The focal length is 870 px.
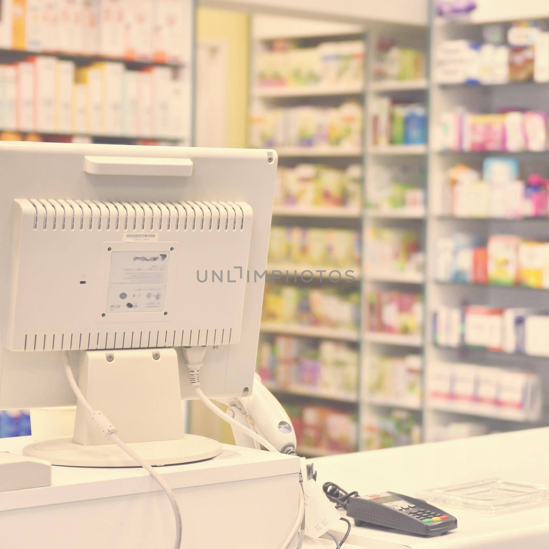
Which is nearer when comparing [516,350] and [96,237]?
[96,237]

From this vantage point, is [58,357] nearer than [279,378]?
Yes

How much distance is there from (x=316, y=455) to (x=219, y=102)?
226 centimetres

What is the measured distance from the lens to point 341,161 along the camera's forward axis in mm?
5168

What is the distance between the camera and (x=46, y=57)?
12.0 feet

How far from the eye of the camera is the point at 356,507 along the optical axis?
1409mm

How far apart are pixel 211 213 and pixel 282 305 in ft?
12.9

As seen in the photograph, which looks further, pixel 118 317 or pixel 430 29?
pixel 430 29

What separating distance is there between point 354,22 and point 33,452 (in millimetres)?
3679

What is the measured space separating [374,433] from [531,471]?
120 inches

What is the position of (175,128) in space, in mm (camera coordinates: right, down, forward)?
(-436, -643, 3848)

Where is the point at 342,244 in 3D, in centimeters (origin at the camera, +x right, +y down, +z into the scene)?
(38, -17, 489)

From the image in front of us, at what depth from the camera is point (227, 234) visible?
1.28 meters

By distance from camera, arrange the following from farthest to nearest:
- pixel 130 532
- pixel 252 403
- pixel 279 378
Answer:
pixel 279 378 → pixel 252 403 → pixel 130 532

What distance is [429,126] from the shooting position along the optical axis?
4543mm

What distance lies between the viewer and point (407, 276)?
4641mm

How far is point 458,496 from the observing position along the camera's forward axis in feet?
4.98

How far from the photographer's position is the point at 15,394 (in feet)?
4.04

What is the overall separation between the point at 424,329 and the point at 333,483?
3098 mm

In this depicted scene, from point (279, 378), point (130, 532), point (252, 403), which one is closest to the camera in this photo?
point (130, 532)

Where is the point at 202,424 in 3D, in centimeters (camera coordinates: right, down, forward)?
(-40, 84, 490)

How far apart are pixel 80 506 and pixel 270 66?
4388 millimetres

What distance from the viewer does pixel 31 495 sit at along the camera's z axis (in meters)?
1.05
